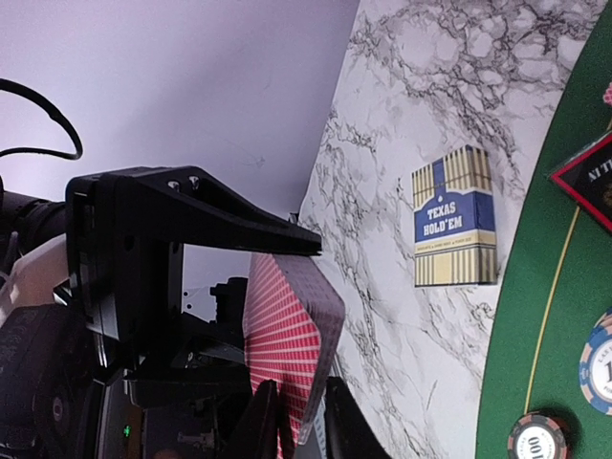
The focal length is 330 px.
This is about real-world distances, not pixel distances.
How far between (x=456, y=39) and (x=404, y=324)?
248 millimetres

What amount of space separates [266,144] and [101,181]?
1.579 feet

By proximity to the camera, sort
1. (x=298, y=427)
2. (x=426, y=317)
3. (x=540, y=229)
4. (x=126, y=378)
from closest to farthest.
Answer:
(x=298, y=427) → (x=126, y=378) → (x=540, y=229) → (x=426, y=317)

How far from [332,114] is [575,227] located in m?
0.409

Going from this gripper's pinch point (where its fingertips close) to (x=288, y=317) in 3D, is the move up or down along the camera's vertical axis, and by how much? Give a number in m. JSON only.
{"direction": "up", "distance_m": 0.025}

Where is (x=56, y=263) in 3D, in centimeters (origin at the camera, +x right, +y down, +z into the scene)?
(-9.6, 1.4, 10.7)

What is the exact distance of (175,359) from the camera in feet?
0.477

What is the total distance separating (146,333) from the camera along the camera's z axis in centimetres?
15.0

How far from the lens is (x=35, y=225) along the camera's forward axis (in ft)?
0.413

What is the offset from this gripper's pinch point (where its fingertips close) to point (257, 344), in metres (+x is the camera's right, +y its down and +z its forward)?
(-0.018, -0.002, 0.039)

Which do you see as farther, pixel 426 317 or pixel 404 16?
pixel 404 16

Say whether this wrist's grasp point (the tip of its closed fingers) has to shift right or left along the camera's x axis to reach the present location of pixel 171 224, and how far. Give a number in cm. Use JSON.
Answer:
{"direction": "left", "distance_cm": 4.6}

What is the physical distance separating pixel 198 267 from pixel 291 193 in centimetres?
26.8

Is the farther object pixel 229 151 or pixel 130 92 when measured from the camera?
pixel 229 151

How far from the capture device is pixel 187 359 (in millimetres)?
159

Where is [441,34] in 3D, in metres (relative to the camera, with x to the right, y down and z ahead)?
(0.127, -0.171, 0.240)

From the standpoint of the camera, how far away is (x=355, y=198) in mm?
392

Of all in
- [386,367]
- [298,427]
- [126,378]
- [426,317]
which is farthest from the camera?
[386,367]

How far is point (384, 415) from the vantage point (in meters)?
0.271

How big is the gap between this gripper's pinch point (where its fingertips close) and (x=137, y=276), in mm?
82

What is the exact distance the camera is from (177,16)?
15.93 inches

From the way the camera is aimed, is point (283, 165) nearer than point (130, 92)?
No

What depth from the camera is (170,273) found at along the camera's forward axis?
0.533ft

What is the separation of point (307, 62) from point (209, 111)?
0.587 feet

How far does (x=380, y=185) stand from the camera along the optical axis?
0.337 metres

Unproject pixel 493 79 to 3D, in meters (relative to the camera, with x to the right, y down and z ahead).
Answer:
(0.137, -0.103, 0.187)

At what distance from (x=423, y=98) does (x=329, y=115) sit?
0.804 ft
